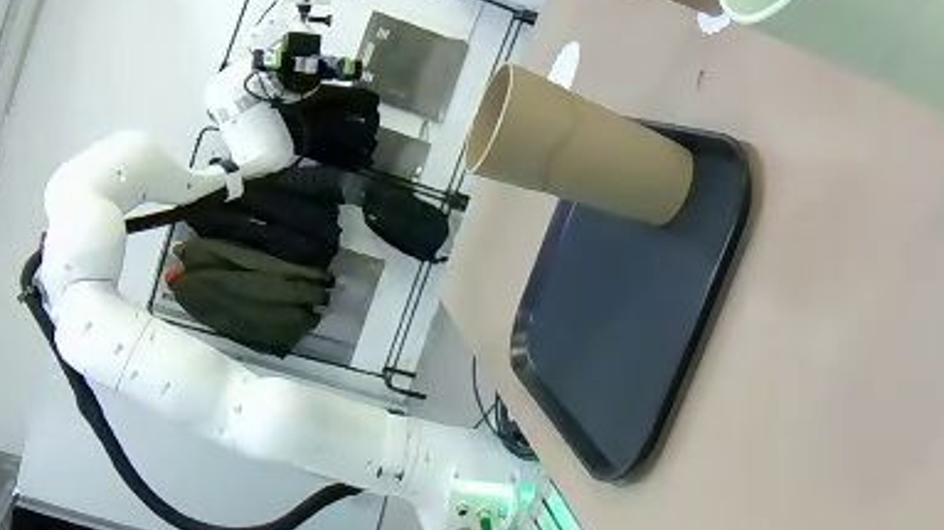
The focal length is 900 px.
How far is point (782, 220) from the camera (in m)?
0.539
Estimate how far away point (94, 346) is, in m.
0.991
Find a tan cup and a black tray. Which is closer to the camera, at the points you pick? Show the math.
Tan cup: at (538, 136), depth: about 60.3 cm
Black tray: at (622, 297), depth: about 71.8 cm
Depths: 60.3 < 71.8
Closer: tan cup
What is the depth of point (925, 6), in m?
0.290
